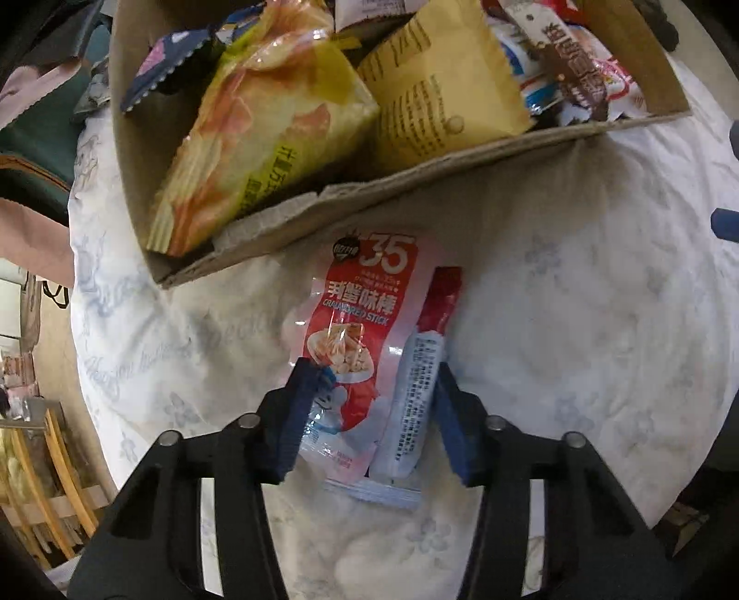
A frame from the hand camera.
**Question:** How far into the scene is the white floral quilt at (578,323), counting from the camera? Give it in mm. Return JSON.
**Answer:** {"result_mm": 115}

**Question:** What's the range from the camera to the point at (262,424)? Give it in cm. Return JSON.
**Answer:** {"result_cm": 7.4}

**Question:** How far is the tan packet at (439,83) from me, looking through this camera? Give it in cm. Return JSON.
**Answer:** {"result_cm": 6.2}

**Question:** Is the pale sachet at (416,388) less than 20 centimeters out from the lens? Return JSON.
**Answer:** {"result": true}

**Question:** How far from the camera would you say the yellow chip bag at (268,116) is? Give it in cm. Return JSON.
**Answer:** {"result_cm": 5.1}

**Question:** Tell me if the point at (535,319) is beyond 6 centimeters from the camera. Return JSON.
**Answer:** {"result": true}

